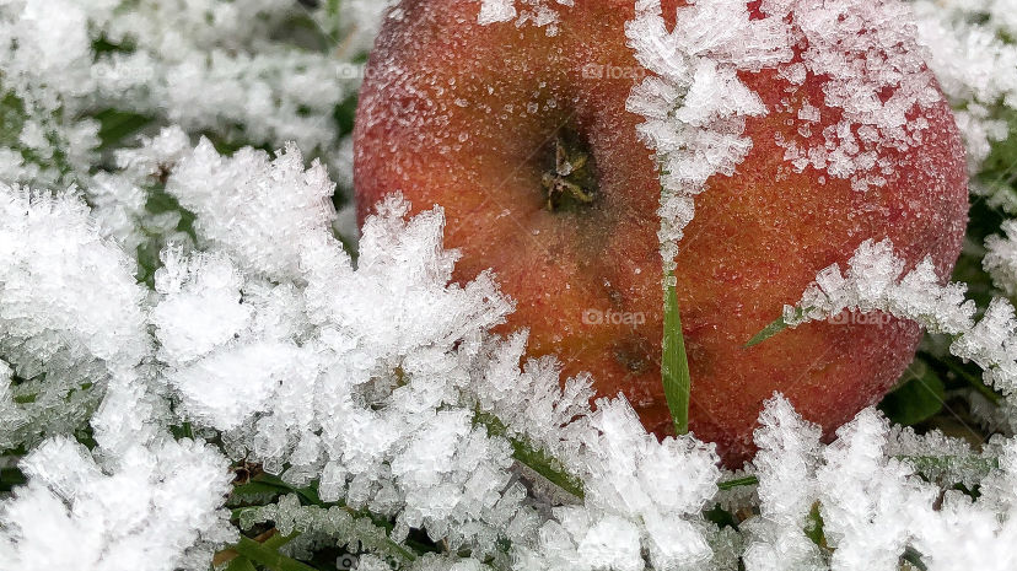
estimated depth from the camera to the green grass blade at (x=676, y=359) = 15.5 cm.
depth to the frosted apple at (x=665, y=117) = 15.5 cm.
